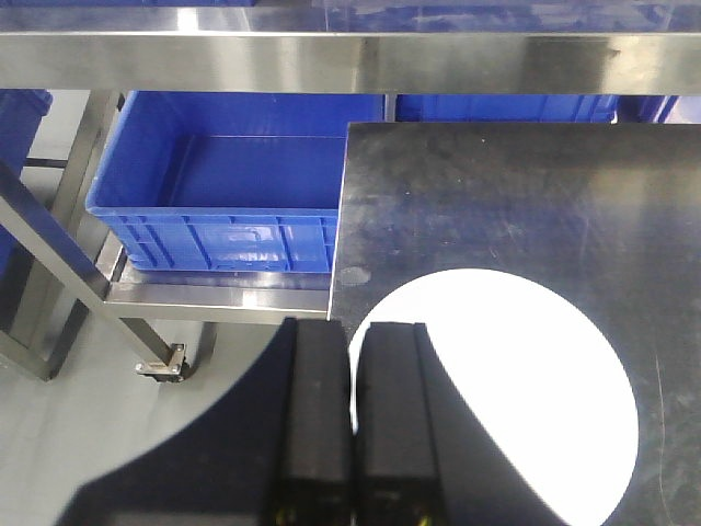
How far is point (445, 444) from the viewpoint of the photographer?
3.06 inches

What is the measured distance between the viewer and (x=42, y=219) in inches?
28.66

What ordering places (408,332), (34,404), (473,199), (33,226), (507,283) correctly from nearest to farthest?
1. (408,332)
2. (507,283)
3. (473,199)
4. (33,226)
5. (34,404)

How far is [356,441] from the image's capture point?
0.084 meters

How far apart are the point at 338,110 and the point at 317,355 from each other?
3.135 ft

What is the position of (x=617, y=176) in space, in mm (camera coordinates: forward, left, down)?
(458, -231, -52)

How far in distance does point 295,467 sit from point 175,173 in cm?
103.3

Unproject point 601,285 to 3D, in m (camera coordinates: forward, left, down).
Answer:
(0.405, -0.193, 0.033)

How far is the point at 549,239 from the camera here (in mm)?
431

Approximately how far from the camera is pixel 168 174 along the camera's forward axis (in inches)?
40.81

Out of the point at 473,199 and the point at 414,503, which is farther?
the point at 473,199

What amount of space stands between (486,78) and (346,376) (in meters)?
0.400

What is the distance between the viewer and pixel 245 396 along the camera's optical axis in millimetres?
86

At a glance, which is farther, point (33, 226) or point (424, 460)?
point (33, 226)

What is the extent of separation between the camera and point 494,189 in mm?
463

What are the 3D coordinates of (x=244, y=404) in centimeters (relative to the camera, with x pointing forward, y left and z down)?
(8.4, 1.5, 2.5)

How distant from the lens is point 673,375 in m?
0.362

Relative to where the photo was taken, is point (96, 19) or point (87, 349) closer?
point (96, 19)

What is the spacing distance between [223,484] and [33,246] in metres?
0.795

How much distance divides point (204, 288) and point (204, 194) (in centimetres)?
20.5

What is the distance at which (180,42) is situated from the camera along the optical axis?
1.474ft

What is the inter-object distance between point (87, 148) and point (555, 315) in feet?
4.396

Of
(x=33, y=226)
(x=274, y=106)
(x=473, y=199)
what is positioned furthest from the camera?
(x=274, y=106)
